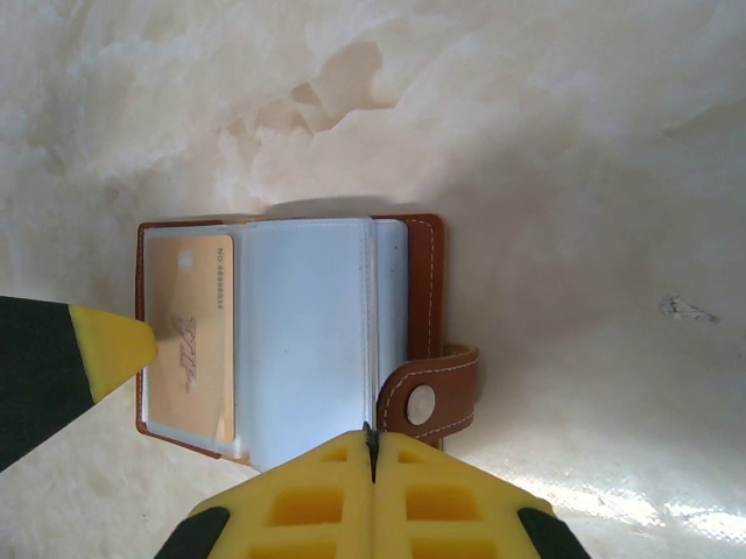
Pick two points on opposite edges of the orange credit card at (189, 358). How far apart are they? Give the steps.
Physical span ≈ 8.0 cm
Edge pixels: (189, 237), (190, 432)
Span in the image = sqrt((190 - 189)^2 + (432 - 237)^2) = 195 px
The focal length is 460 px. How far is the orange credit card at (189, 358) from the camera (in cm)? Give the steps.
Depth = focal length * physical span / span in the image = 460 * 8.0 / 195 = 18.9 cm
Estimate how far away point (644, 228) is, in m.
0.118
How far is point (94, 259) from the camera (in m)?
0.253
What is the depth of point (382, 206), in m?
0.158
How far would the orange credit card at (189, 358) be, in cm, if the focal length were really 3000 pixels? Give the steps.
Depth = focal length * physical span / span in the image = 3000 * 8.0 / 195 = 123.1 cm
